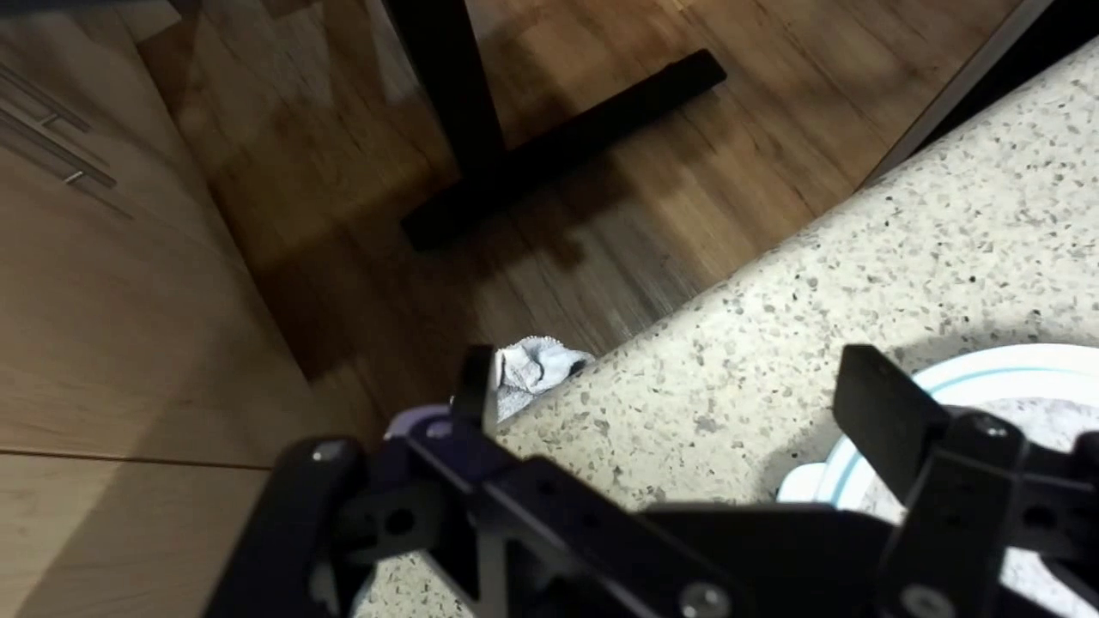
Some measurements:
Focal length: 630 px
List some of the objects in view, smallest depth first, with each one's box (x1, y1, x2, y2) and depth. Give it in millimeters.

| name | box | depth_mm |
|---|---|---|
| white plate | [778, 344, 1099, 510] | 238 |
| white cloth | [495, 336, 594, 421] | 342 |
| wooden cabinet | [0, 455, 265, 618] | 422 |
| wooden cabinet | [0, 9, 338, 466] | 645 |
| black metal table leg | [383, 0, 726, 251] | 731 |

